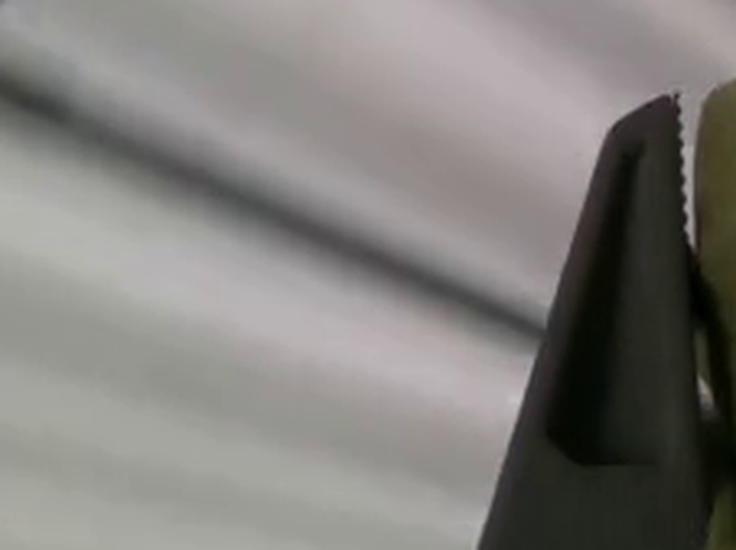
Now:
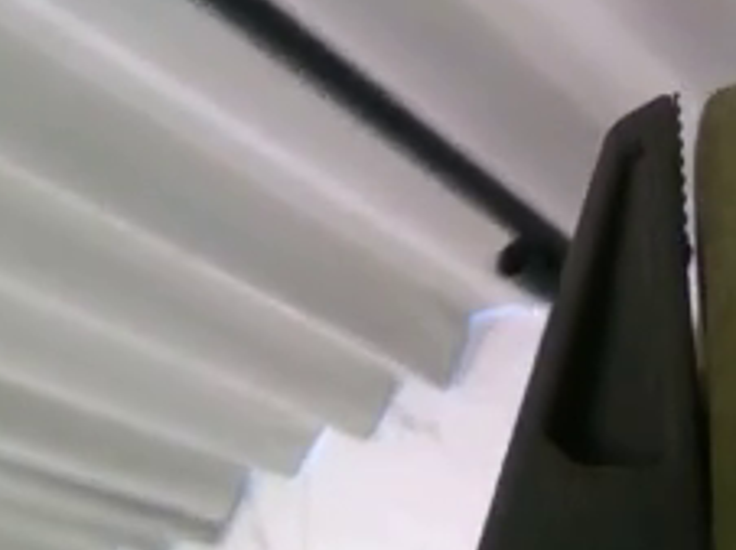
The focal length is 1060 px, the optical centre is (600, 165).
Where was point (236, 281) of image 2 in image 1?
[346, 480]
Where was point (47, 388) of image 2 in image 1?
out of view
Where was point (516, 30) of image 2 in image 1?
[561, 174]
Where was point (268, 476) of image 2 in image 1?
out of view
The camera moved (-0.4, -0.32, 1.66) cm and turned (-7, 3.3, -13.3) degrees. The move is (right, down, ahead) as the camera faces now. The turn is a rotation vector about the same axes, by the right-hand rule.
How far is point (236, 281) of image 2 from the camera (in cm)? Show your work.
Same point in image 1: (346, 480)
Lens distortion: small
Without the rotation = (346, 480) rotated by (7, -3.3, 13.3) degrees = (237, 276)
Shift in y = 276 - 281 = -5 px, too small to triangulate
Estimated depth ≈ 136.0 cm
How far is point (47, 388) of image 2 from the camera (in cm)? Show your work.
Same point in image 1: out of view, so can't triangulate
Estimated depth ≈ 142.8 cm
